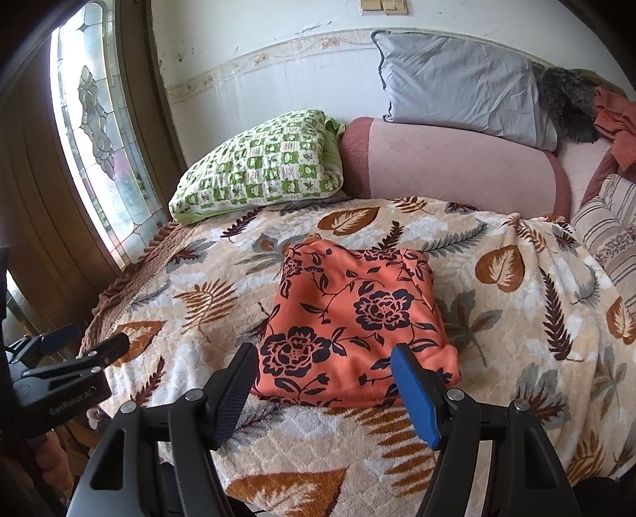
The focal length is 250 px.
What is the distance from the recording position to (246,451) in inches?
8.87

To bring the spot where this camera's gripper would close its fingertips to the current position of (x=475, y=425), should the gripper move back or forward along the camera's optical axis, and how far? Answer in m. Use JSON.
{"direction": "back", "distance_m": 0.070}

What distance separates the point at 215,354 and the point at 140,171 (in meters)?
1.027

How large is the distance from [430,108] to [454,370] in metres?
0.757

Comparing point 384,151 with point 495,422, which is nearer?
point 495,422

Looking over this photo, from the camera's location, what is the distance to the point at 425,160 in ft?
1.926

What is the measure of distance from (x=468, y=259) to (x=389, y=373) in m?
0.330

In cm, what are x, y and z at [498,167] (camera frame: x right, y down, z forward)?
(51.5, -32.9, 52.0)

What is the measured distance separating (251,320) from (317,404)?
7.13 inches

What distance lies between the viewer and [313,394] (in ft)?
0.773

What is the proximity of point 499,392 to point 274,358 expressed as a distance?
29.0 cm

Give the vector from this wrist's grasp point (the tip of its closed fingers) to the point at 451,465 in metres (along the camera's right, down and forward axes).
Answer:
(0.035, 0.015, -0.083)

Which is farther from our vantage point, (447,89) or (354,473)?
(447,89)

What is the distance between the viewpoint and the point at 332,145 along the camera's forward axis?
0.668 metres

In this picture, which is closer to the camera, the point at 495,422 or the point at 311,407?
the point at 495,422

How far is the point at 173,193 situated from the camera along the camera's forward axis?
101.9 cm

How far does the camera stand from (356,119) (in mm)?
741

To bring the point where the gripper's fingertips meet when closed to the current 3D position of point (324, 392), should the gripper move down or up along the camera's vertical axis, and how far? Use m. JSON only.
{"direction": "down", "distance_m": 0.081}

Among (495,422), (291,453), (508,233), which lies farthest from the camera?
(508,233)

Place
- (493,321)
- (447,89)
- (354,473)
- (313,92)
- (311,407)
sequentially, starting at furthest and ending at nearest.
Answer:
(313,92) → (447,89) → (493,321) → (311,407) → (354,473)

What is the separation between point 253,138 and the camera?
23.90 inches

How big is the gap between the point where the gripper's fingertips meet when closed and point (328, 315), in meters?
0.182

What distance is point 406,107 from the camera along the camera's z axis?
60.1 centimetres

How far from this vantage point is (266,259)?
0.491 meters

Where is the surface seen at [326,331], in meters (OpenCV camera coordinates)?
(0.004, 0.060, 0.282)

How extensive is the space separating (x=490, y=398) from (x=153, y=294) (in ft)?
2.103

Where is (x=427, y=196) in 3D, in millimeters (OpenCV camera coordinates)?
(301, -239, 624)
